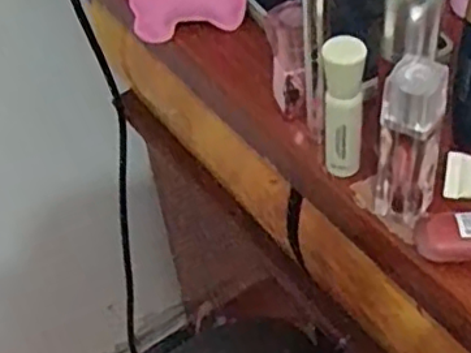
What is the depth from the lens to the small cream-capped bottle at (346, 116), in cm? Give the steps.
Opposite edges: (343, 35), (343, 178)
Actual size parallel to the image plane ≈ 6.6 cm
Size in the image = 178 - 35 = 143 px
Focal length ≈ 740 px
Distance from the camera = focal length × actual size / size in the image = 740 × 6.6 / 143 = 34.2 cm
